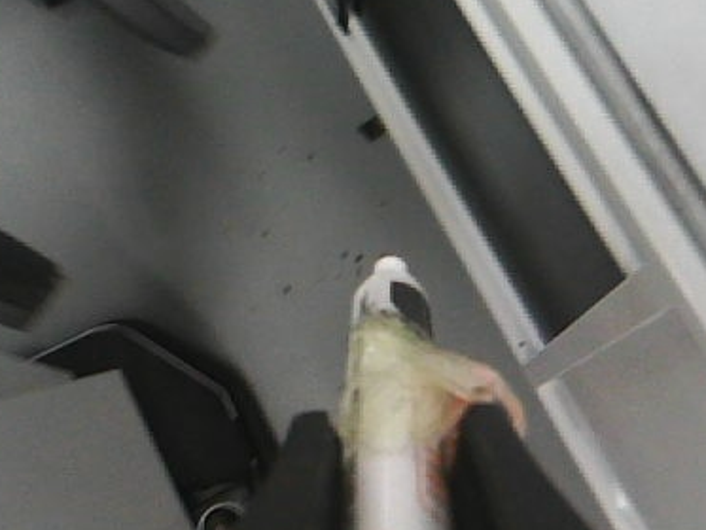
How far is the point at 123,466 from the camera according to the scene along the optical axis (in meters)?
0.84

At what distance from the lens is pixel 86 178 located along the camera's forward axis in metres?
1.21

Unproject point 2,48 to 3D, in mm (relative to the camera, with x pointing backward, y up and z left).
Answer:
(-1254, 288, 463)

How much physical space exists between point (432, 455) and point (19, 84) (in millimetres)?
1248

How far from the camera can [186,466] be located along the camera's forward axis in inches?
37.76

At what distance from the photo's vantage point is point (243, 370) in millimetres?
1142

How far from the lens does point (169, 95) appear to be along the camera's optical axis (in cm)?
123.0

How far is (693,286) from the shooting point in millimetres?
333

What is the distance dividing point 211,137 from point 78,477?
56.1 centimetres

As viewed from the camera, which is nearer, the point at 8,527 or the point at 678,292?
the point at 678,292

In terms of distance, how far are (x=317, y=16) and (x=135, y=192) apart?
0.34 meters

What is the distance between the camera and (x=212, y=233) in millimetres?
1184

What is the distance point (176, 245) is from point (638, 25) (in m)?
0.96

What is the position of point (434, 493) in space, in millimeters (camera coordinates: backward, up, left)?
(-99, -24, -9)

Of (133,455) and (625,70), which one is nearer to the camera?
(625,70)

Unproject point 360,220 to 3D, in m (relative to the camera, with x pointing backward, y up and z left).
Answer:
(-1.180, 0.057, -0.010)

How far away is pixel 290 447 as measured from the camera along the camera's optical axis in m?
0.10

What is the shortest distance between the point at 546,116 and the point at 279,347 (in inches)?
30.66

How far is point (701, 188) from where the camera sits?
0.29 meters

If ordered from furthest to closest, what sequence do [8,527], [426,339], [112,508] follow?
1. [112,508]
2. [8,527]
3. [426,339]

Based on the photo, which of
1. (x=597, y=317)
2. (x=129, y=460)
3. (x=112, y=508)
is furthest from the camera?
(x=129, y=460)

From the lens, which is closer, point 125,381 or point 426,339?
point 426,339

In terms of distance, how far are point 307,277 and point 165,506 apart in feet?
1.25
